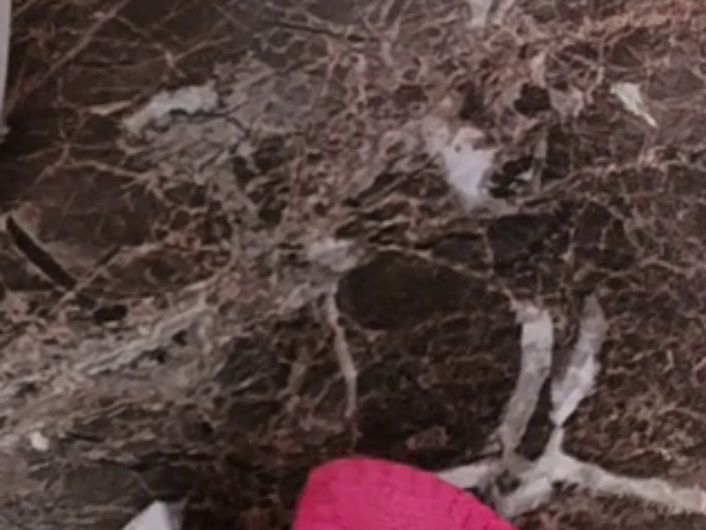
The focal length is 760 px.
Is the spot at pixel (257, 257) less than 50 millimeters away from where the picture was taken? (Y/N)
N
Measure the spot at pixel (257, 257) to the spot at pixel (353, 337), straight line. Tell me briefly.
19 millimeters or so.
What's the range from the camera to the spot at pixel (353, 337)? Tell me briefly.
Its depth is about 113 millimeters.
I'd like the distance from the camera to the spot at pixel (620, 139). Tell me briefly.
Looks like 116 millimeters.
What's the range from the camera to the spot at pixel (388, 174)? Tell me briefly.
About 116 millimeters.
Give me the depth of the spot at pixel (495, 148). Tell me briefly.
I'd say 116 millimeters.
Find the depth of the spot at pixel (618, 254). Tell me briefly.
That's 114 millimeters.
